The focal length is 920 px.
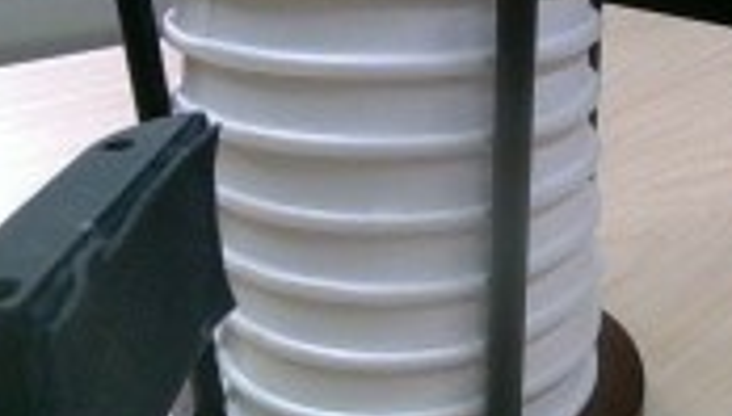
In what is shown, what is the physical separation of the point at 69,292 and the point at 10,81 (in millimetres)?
456

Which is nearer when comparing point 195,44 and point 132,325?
point 132,325

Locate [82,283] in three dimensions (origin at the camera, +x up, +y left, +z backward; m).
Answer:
(-0.005, 0.021, -0.072)

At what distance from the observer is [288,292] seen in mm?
169

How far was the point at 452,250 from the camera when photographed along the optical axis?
0.534ft

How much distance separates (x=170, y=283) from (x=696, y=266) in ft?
0.742

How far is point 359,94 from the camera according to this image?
0.497ft

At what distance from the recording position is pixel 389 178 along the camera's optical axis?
6.20 inches

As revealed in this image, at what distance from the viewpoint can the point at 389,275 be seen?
0.164 m

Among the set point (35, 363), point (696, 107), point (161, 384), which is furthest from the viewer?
point (696, 107)

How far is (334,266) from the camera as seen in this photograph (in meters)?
0.165

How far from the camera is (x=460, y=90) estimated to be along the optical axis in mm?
152

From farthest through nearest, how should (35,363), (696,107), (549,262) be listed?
(696,107)
(549,262)
(35,363)

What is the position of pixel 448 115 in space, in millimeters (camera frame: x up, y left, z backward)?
(16, -14, -154)

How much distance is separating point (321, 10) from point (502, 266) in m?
0.054

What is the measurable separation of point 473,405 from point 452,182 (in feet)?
0.151

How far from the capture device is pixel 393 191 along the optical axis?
15.8cm

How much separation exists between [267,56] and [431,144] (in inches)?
1.21

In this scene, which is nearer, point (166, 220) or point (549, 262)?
point (166, 220)

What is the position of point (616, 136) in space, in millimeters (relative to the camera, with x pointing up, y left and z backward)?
(31, -109, -386)

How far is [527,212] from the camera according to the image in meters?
0.158

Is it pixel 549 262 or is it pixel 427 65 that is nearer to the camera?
pixel 427 65

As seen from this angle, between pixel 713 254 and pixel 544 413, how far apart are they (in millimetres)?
127
